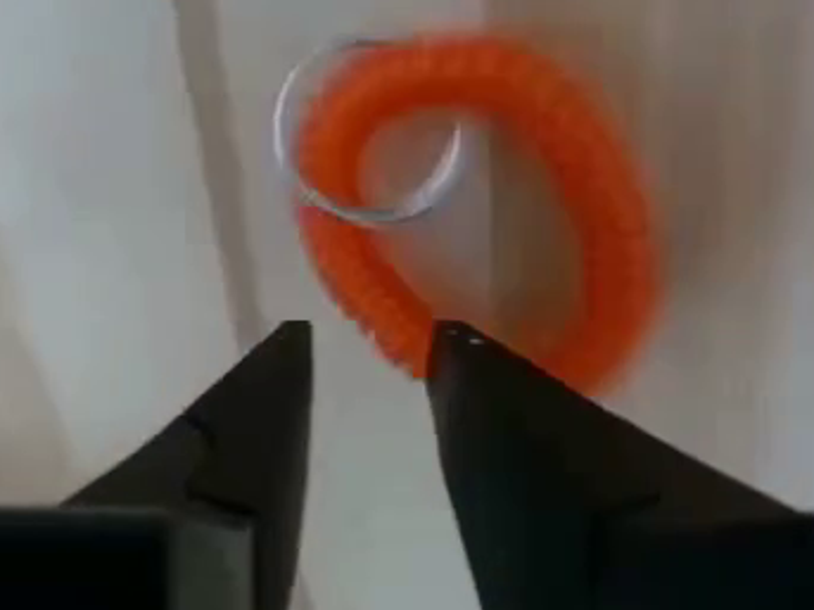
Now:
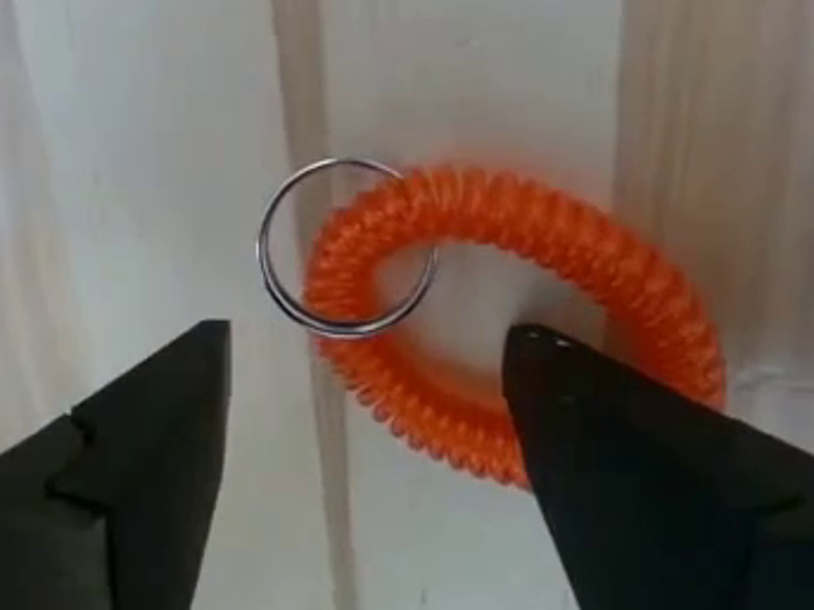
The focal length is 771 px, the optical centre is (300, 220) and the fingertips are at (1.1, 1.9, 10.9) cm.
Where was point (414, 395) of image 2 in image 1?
[393, 302]
